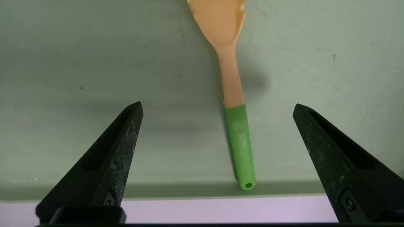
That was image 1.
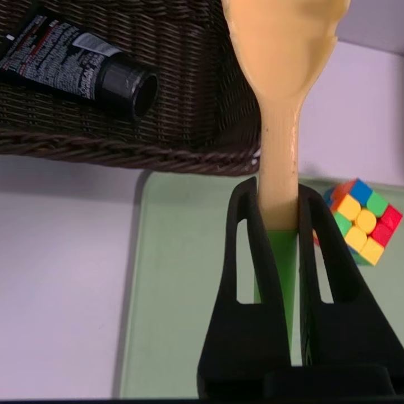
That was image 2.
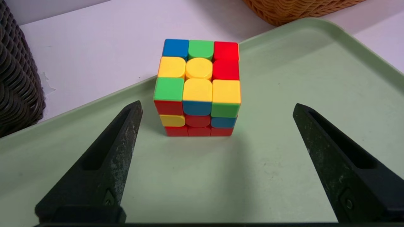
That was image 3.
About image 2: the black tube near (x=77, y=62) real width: 6 centimetres
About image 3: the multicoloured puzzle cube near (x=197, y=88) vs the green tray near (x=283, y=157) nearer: the multicoloured puzzle cube
